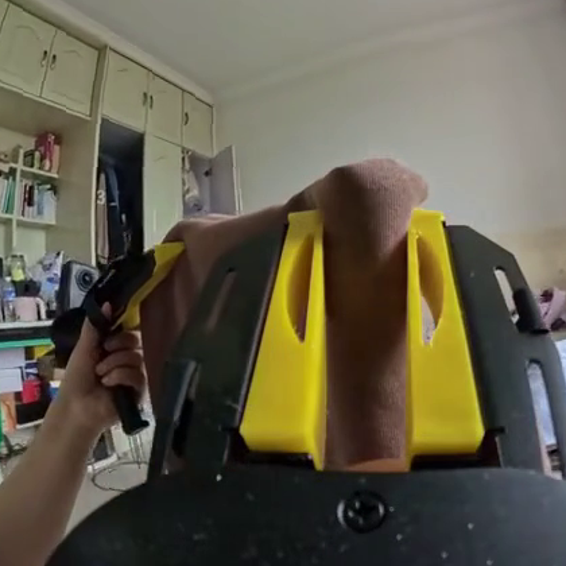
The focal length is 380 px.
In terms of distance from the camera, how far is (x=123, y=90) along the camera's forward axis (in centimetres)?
302.1

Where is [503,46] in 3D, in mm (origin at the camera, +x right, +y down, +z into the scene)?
(1947, -2123, 2576)

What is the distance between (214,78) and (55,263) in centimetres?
245.5

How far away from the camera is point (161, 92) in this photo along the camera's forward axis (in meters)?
3.40

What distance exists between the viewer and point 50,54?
2.43 meters

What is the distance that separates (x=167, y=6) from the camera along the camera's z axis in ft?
8.49

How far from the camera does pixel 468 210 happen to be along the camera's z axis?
113.31 inches

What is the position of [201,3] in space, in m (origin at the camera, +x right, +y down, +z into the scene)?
(-0.799, -2.250, 2.600)

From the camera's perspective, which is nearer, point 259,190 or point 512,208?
point 512,208

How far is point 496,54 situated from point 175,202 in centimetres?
336.7

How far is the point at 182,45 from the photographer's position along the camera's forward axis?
3119 millimetres

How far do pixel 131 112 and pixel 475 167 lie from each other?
310.7cm

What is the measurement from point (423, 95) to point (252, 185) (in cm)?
193.8

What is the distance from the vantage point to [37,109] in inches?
100.32

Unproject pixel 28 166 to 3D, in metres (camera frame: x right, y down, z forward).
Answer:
(-2.238, -0.875, 2.841)

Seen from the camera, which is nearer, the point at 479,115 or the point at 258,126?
the point at 479,115

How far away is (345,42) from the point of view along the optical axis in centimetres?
320.9

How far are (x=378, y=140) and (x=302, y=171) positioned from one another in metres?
0.80

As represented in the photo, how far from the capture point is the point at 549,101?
243.1 cm

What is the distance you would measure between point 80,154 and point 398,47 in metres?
3.09

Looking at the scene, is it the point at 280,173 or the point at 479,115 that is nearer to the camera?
the point at 479,115
